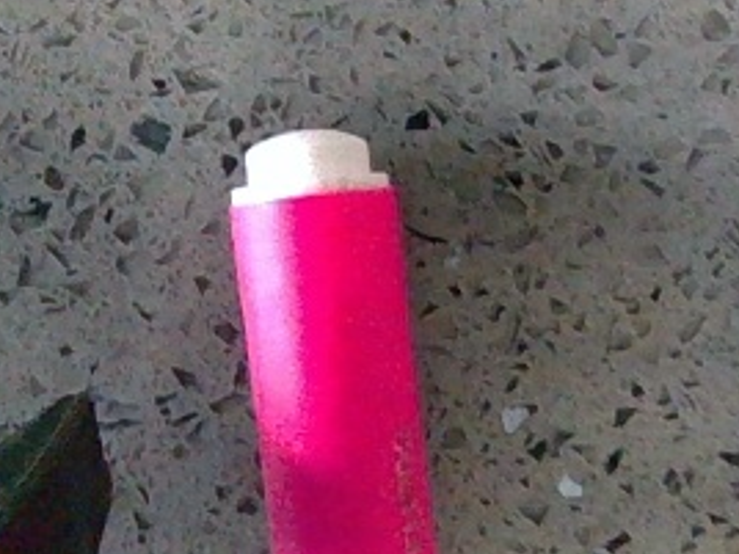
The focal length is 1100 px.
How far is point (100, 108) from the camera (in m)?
0.11
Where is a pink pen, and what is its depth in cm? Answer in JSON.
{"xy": [318, 221], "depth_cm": 9.7}
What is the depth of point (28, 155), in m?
0.11
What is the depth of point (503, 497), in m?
0.11
